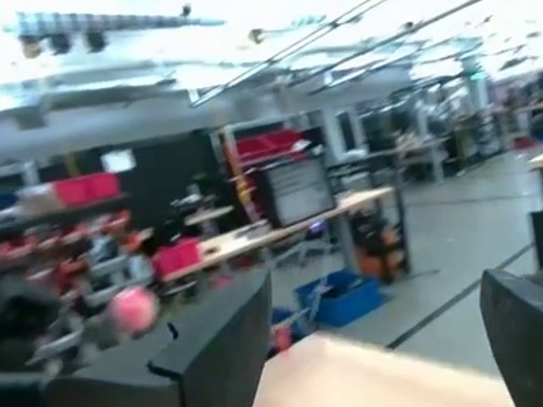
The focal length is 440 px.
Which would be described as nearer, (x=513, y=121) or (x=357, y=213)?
(x=357, y=213)

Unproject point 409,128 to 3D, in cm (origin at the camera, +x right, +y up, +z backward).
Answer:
(180.1, 98.3, -555.3)

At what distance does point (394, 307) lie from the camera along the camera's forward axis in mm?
3019

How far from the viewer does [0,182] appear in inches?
170.50

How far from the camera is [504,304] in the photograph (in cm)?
8.7

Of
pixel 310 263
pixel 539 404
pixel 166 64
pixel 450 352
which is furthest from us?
pixel 166 64

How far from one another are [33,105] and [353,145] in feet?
11.60

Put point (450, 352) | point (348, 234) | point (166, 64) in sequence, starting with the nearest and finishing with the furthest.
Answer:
point (450, 352)
point (348, 234)
point (166, 64)

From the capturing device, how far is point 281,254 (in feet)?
16.43

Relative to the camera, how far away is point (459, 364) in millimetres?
2103

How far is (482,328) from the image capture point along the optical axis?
2.34 meters

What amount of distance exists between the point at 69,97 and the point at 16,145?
27.98 inches

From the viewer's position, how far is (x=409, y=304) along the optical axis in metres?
2.99

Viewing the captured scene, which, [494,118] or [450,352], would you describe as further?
[494,118]

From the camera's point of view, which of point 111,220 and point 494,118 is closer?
point 111,220

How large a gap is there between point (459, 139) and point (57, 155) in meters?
4.63

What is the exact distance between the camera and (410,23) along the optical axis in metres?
5.22

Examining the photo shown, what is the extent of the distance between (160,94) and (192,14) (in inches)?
40.19

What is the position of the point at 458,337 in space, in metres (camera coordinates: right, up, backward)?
(1.058, -0.760, -2.352)

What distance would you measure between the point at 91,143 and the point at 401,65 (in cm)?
373.2

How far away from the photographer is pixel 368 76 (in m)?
5.52

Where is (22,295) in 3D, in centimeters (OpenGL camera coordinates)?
(-21.9, -8.2, -42.1)

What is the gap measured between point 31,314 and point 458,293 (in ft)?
9.67
